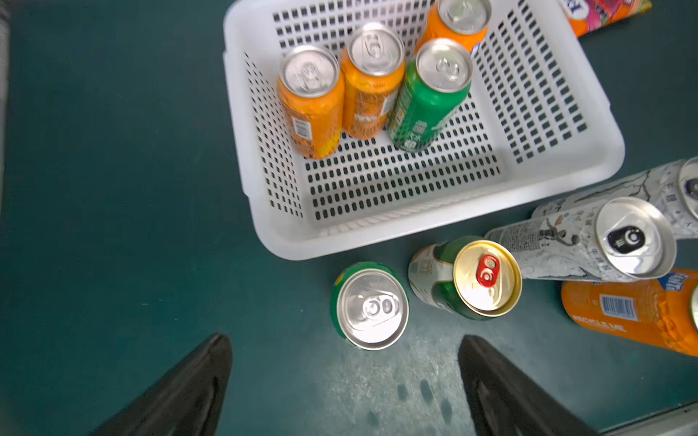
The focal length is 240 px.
Prompt: How much does the wrist need to advance for the fingertips to be even with the gold-topped can at (487, 278) in millimeters? Answer in JSON.
Response: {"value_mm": 85}

Prompt: Work out how far the gripper fingertips are from the green can at (372, 307). Measure in millimeters. Answer in JSON.
Response: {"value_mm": 94}

Prompt: Identify whether the gold-topped can at (487, 278) is left or right of the gripper in the image. Answer in JSON.
Response: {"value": "right"}

